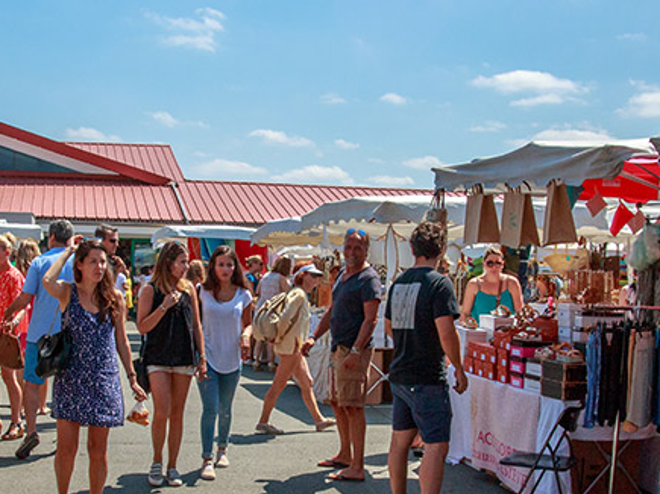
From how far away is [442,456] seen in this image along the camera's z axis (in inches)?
218

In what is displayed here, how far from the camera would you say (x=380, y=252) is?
14.4 m

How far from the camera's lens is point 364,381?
23.2ft

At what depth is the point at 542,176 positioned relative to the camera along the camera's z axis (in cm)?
697

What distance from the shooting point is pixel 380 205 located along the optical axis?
38.7ft

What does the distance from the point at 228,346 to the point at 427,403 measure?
206cm

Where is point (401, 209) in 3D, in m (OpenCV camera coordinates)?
(0.89, -0.46, 11.70)

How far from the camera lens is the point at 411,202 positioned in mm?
11891

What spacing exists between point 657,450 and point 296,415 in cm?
467

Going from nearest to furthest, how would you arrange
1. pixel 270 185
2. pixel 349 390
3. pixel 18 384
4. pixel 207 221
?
pixel 349 390 < pixel 18 384 < pixel 207 221 < pixel 270 185

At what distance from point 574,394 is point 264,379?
879cm

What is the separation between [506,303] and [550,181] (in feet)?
11.7

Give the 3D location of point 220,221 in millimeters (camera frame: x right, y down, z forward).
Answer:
(-3752, -837, 30947)

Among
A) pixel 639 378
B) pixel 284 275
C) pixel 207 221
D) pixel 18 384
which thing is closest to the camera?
pixel 639 378

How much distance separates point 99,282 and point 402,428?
2.13m

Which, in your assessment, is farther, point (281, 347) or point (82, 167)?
point (82, 167)

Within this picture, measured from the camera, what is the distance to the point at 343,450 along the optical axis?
7414 millimetres

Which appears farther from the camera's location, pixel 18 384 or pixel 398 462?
pixel 18 384

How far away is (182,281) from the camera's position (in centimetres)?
652

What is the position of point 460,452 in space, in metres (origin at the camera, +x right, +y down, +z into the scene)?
(1.11, 1.77, 7.74)

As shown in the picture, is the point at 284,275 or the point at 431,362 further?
the point at 284,275

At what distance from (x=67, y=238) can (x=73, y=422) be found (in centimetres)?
224

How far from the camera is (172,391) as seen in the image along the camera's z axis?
658cm
